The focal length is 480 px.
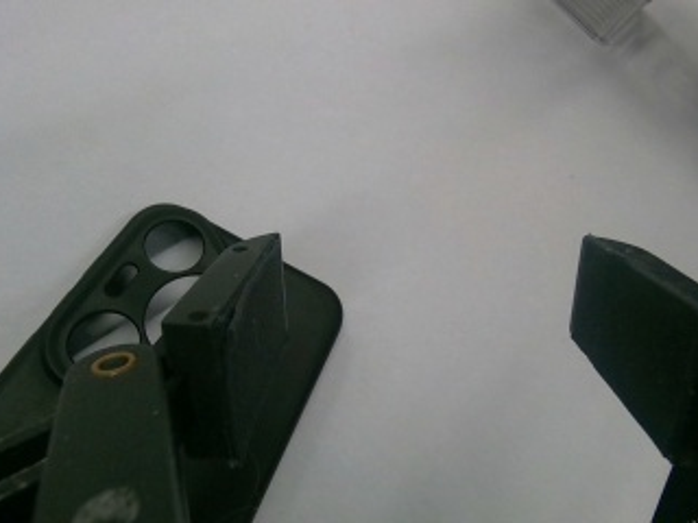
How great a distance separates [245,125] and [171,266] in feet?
0.229

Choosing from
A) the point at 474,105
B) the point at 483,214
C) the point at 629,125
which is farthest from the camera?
the point at 629,125

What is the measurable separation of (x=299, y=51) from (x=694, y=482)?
0.274 metres

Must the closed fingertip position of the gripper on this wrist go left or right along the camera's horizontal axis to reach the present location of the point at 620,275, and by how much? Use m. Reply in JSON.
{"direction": "right", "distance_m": 0.034}

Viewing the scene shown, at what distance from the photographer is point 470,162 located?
0.757ft

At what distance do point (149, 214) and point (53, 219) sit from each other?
3.3cm

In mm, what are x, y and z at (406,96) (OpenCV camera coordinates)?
(29, -83, 236)

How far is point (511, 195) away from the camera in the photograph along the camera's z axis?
0.230 meters

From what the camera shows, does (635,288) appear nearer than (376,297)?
Yes

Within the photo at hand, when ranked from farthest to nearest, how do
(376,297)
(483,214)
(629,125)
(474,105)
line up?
1. (629,125)
2. (474,105)
3. (483,214)
4. (376,297)

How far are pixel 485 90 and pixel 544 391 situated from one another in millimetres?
163

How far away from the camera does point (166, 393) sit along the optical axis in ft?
0.231

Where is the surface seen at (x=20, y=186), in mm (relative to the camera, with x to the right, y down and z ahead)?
(-108, -25, 163)

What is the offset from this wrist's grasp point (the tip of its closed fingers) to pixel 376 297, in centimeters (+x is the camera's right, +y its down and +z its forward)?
(-0.7, 1.2, 7.4)

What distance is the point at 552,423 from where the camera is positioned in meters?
0.184

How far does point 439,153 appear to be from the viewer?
8.92 inches

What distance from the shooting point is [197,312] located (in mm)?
75

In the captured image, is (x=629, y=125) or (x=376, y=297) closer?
(x=376, y=297)

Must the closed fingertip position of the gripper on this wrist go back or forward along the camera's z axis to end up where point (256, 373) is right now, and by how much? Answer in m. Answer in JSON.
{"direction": "back", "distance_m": 0.024}

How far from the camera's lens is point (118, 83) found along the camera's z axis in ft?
0.624

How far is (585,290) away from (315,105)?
15.3 cm

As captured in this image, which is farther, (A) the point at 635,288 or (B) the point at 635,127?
(B) the point at 635,127

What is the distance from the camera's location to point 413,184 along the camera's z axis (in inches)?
8.40

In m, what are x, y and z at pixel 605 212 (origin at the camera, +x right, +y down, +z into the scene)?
(0.139, -0.027, 0.246)

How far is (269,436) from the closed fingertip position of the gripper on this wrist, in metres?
0.074

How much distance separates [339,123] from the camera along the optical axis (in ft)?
0.706
